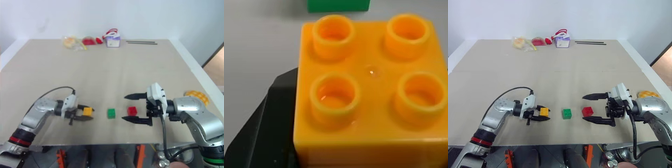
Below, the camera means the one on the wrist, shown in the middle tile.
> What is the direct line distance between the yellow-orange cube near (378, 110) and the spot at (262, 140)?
I'd say 24 millimeters.
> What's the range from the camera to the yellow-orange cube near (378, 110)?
Looks like 64 millimeters.
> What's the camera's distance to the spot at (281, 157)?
I'd estimate 61 millimeters.
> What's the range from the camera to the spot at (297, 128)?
Depth: 63 millimeters.
